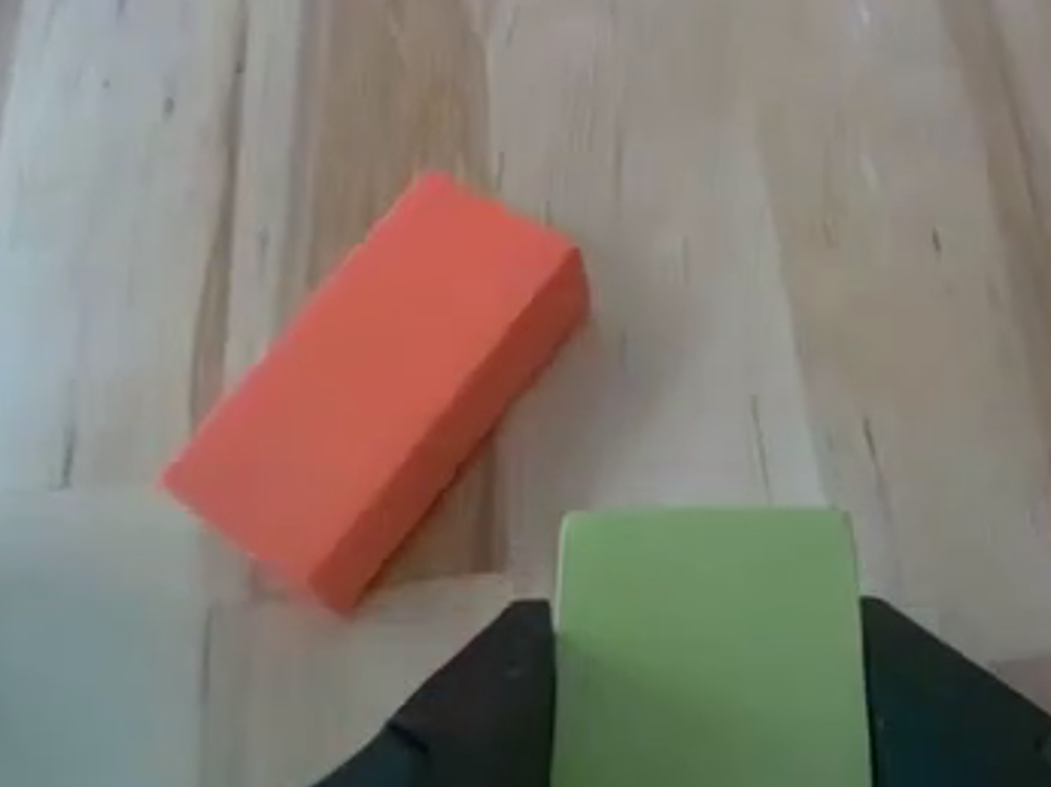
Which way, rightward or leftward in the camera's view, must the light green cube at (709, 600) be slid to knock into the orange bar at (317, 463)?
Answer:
leftward
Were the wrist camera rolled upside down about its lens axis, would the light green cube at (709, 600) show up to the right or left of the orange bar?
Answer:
left
